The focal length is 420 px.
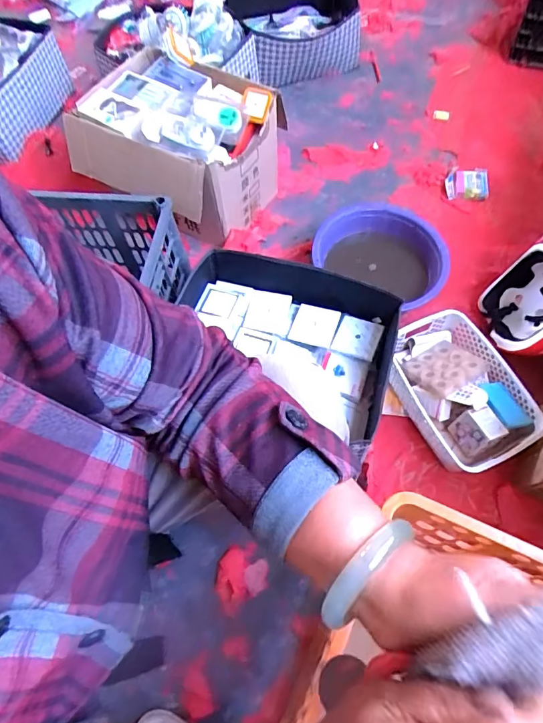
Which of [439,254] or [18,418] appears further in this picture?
[439,254]

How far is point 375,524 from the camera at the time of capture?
24.9 cm

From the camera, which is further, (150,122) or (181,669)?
(150,122)

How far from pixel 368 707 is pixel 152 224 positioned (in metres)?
0.840

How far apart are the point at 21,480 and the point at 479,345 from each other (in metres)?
0.852

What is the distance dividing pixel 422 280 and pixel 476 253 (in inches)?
7.03

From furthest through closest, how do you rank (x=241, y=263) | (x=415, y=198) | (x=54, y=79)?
(x=54, y=79)
(x=415, y=198)
(x=241, y=263)

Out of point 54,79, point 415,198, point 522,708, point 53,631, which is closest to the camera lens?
point 522,708

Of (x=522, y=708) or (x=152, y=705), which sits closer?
(x=522, y=708)

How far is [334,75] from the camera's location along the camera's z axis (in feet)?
4.943

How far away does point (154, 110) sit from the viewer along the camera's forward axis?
947 mm

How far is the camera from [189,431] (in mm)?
307

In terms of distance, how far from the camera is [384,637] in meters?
0.235

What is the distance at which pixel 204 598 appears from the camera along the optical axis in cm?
74.1

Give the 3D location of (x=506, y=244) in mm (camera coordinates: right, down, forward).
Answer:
(563, -281, 1014)

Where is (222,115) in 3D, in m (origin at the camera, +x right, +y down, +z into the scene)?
(-0.108, -0.541, 0.930)

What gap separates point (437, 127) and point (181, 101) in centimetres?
77.4

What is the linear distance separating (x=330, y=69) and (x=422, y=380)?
4.101ft

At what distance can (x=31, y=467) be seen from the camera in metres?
0.227

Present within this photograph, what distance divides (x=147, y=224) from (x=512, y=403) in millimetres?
798

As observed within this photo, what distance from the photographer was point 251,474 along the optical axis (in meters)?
0.284

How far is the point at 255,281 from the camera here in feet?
2.982

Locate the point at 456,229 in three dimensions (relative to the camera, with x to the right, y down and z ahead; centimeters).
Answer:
(48.0, -34.3, 110.0)
